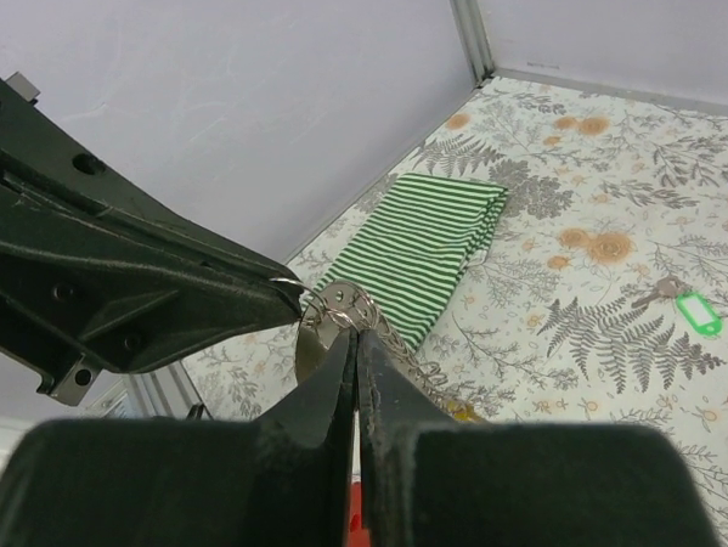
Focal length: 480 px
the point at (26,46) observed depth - 51.0 cm.
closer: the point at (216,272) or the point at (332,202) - The point at (216,272).
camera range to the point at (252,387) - 61.3 cm.
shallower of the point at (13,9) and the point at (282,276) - The point at (282,276).
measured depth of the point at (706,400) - 39.5 cm.
